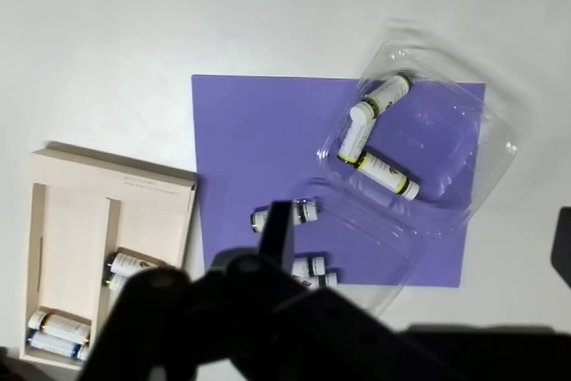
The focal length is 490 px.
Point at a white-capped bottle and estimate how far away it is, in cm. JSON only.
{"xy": [54, 325], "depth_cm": 60.9}
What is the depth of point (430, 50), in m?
0.534
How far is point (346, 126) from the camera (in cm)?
56.0
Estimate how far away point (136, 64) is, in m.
0.536
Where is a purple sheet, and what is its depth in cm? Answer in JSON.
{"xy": [266, 117], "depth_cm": 55.6}
